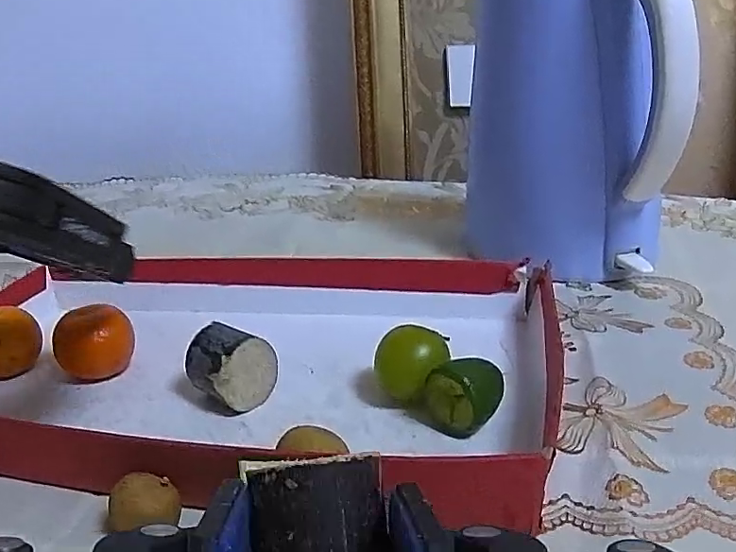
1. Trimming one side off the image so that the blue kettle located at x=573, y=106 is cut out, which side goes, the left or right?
right
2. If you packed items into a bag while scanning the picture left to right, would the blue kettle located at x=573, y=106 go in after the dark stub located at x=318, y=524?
yes
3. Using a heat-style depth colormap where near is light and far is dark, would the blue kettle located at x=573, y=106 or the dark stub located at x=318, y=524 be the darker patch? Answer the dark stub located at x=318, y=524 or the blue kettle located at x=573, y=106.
the blue kettle
